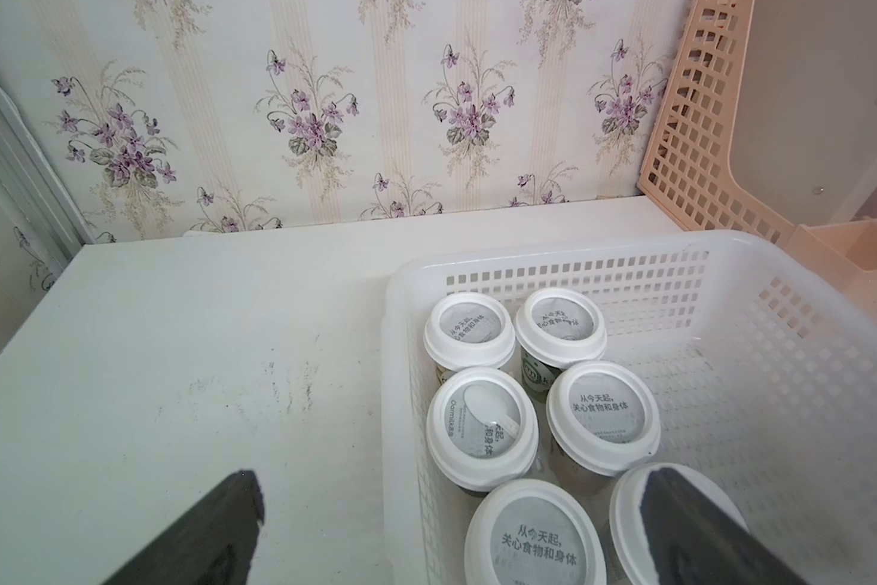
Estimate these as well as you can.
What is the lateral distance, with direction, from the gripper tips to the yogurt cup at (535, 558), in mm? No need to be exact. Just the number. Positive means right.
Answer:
+41
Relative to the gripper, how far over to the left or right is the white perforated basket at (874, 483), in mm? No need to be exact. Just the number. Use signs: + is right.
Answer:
+291
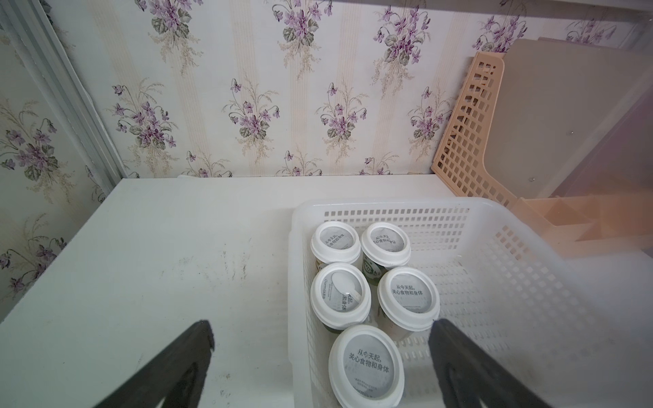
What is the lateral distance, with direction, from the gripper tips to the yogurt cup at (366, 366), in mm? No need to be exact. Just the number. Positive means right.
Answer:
+42
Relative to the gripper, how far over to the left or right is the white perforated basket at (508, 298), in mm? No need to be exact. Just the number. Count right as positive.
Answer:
+281
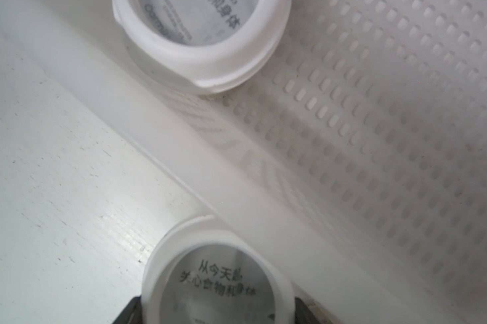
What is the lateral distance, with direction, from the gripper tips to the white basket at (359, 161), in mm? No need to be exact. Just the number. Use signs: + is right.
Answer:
+104
